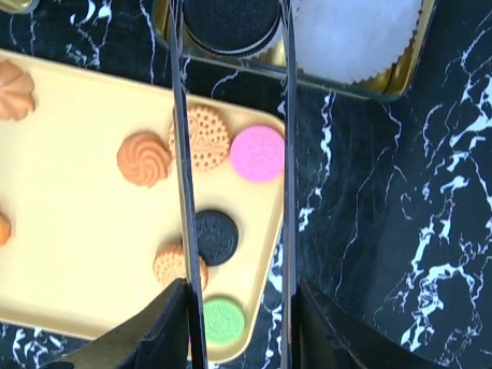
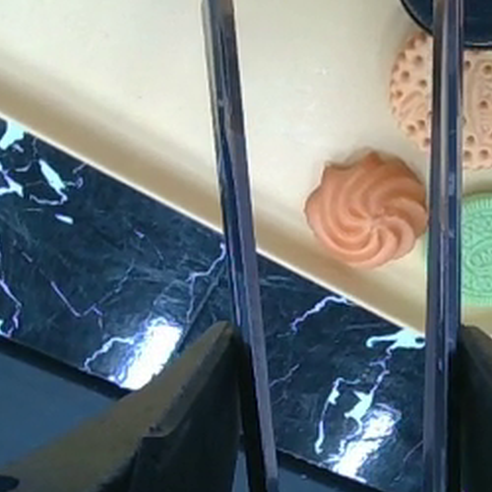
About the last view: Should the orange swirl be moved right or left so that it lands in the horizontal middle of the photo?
left
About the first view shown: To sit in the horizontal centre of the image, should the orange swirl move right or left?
right
